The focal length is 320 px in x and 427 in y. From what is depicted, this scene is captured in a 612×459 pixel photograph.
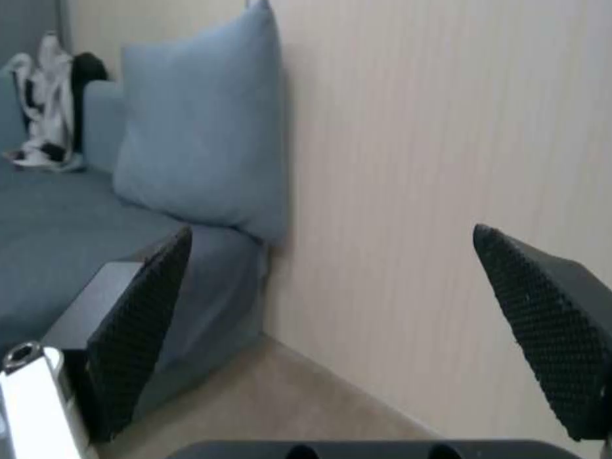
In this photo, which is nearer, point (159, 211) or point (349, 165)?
point (349, 165)

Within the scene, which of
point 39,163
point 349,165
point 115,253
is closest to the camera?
point 115,253

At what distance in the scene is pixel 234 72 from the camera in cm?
80.1

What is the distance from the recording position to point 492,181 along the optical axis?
0.639 m

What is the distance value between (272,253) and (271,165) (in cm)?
24.2

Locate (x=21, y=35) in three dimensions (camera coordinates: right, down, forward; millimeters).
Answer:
(-1308, -670, 1457)

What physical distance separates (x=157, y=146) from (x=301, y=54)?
0.462 metres

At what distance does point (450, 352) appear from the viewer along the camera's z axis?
2.424 ft

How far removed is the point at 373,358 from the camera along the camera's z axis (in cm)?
85.8

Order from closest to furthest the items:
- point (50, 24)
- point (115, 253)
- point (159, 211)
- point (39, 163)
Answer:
1. point (115, 253)
2. point (159, 211)
3. point (39, 163)
4. point (50, 24)

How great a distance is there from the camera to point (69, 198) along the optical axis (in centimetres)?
96.5

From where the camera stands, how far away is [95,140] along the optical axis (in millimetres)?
1269

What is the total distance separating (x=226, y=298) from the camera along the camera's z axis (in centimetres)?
82.5

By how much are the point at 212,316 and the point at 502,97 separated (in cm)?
72.3

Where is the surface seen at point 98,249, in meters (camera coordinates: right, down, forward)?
(-0.453, 0.034, 0.689)

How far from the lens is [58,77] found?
1.337m

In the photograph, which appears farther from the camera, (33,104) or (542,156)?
(33,104)

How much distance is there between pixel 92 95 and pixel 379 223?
1.187 m

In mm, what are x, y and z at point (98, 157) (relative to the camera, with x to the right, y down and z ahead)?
(-834, -216, 1274)

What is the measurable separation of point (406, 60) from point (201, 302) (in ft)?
2.036

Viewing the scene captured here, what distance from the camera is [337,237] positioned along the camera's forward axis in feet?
2.830

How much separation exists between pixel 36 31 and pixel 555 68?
201.2cm
